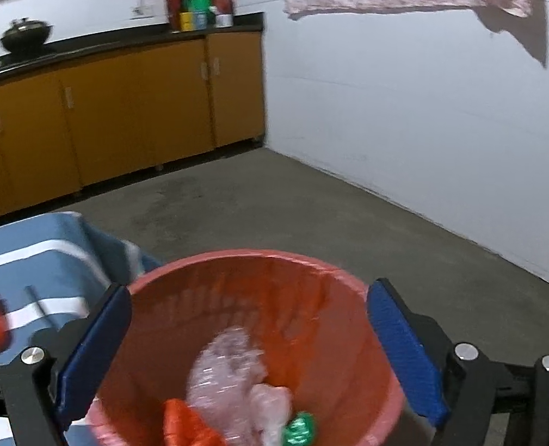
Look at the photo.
Question: dist the red bin at 322,276 to the green wrapper at 287,445 (cm)? A rough figure will do. Write numbers in words.
Answer: nineteen centimetres

Question: dist the orange bag at 191,437 to the spot at 121,180 (cm)? A rough figure will do. Write numbers in words.
Answer: one hundred seventy-six centimetres

Question: dist the spot at 81,255 to the spot at 455,129 (cm)? A rough figure will do. Write numbers in words.
Answer: one hundred twenty-two centimetres

Question: dist the spot at 515,301 to the spot at 13,110 (cm)? A rough figure will do. Write numbers in words.
Answer: two hundred sixteen centimetres

Question: dist the spot at 61,117 to the spot at 35,61 (cm)? A rough figure will do. Write numbers in words.
Answer: thirty-one centimetres

Question: How far from the camera would you say the red bin at 322,276 is (cm)? A rough figure will do. Write numbers in words.
Answer: thirty-five centimetres

Question: I need to know which of the orange bag at 191,437 and the green wrapper at 287,445 is farther from the camera.
Answer: the green wrapper

